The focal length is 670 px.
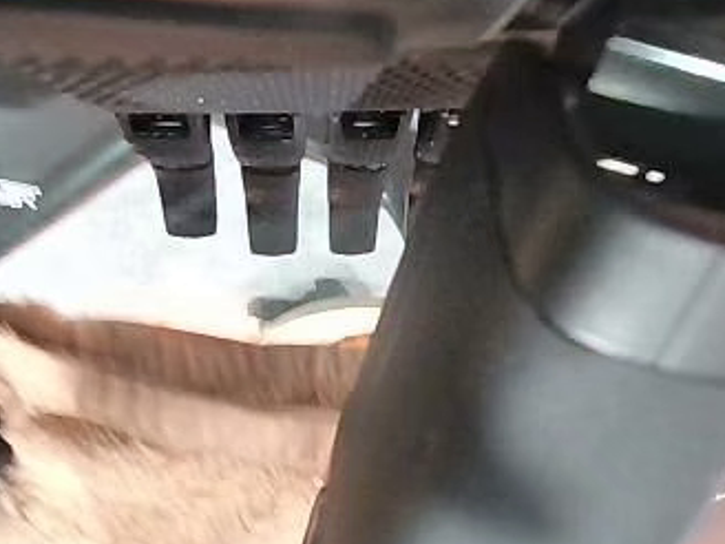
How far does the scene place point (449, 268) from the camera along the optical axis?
65 mm

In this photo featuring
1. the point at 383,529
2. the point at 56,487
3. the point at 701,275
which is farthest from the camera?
the point at 56,487

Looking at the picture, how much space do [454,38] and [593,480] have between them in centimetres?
4.2

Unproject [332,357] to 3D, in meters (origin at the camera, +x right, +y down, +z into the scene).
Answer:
(-0.010, 0.028, 0.221)

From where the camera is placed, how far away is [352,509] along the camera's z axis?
0.079m

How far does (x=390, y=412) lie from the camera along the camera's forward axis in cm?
7.2

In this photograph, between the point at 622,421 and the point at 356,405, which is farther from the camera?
the point at 356,405

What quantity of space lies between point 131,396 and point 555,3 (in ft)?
0.616

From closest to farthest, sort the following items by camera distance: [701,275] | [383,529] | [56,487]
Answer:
[701,275] → [383,529] → [56,487]

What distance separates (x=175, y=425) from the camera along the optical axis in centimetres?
21.0

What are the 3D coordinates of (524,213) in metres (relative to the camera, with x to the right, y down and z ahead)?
(0.014, -0.005, 0.057)

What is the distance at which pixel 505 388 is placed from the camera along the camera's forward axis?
0.061m

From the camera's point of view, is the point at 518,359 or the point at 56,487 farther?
the point at 56,487

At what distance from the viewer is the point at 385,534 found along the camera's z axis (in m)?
0.073

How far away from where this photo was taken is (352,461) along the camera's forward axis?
0.262 ft

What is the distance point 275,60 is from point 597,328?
0.039 m

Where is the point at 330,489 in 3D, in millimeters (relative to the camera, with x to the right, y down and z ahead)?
(-4, 29, 89)

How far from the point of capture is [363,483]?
7.7cm

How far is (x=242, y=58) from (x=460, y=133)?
0.075 ft

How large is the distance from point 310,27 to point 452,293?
0.090 feet

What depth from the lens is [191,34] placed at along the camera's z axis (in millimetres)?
60

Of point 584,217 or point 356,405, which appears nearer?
point 584,217

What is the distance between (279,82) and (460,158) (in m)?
0.023
